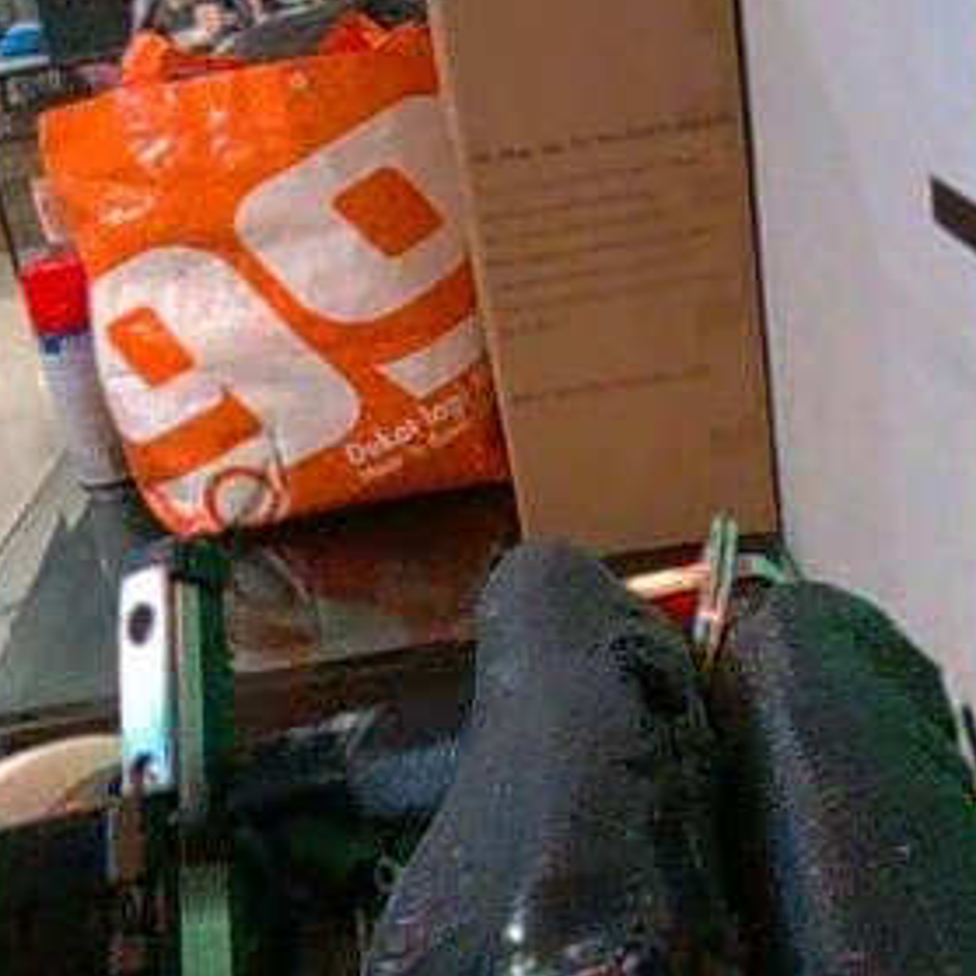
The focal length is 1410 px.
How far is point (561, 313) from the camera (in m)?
0.842
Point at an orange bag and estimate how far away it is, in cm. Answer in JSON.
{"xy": [264, 215], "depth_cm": 90.5}
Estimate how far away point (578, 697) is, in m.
0.073
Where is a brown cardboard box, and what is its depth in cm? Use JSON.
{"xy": [652, 173], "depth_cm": 81.5}
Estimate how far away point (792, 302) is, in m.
0.771
